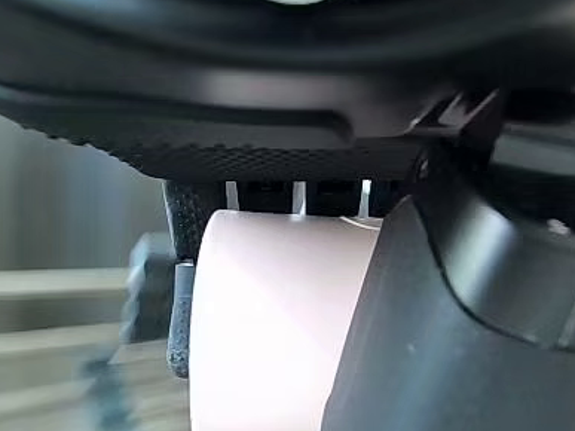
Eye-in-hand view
The spot at pixel (202, 385) is how far from the spot at pixel (511, 309) (cm)? 5.9
Quick one: depth of the spot at pixel (170, 21) (cm)? 4.7
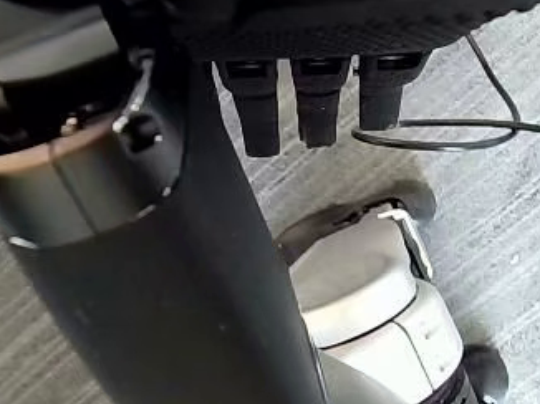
The spot at pixel (264, 174) is how far from the spot at pixel (197, 275) (cm)? 55.1
Quick one: depth of the spot at pixel (178, 206) (cm)? 6.7
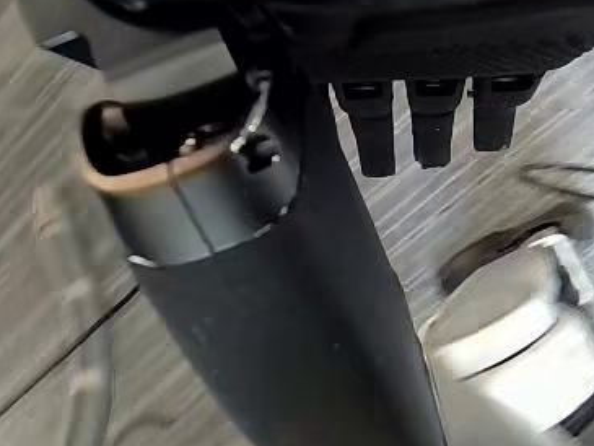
The spot at pixel (145, 262) is how far from the spot at pixel (28, 422) (cm)? 100.8
Quick one: depth of the spot at pixel (345, 420) (cm)? 8.5
